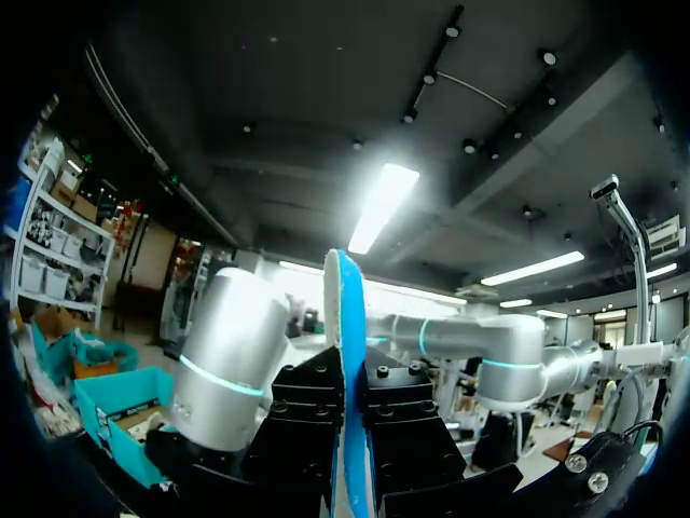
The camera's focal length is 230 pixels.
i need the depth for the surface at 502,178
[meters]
1.54

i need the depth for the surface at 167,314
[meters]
3.15

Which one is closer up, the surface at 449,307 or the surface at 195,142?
surface at 195,142

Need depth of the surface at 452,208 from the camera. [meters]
2.27

